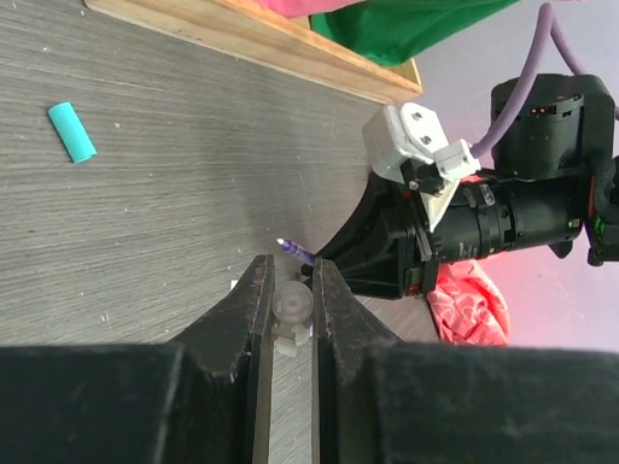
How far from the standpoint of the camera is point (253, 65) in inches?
16.80

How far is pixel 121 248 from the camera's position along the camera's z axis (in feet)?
0.848

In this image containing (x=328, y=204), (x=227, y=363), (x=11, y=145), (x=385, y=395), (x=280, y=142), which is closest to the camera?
(x=385, y=395)

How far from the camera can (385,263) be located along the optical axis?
0.351m

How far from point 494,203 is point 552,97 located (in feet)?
0.257

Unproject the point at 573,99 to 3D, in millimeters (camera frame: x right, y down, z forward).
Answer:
(158, -80, 282)

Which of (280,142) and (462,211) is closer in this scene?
(462,211)

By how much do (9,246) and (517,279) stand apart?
2.412 ft

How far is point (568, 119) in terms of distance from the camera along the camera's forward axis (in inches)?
11.33

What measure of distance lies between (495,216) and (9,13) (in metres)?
0.315

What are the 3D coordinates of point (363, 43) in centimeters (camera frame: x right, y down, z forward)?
(6.7, -23.2, 57.4)

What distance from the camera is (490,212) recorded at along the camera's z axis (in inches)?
12.92

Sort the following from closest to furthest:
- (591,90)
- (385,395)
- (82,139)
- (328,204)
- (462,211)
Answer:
1. (385,395)
2. (82,139)
3. (591,90)
4. (462,211)
5. (328,204)

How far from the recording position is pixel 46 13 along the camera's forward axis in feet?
0.824

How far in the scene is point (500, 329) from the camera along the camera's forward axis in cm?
66.2

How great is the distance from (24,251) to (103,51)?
0.137 m

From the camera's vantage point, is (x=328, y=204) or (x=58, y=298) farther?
(x=328, y=204)

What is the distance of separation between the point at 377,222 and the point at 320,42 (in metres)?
0.199

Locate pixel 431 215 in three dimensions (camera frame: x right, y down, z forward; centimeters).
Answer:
(7.7, -1.1, 30.3)

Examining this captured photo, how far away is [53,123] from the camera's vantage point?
0.238m

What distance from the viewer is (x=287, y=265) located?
39.7cm

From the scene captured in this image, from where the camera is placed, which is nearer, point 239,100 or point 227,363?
point 227,363

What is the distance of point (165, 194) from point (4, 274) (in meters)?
0.111
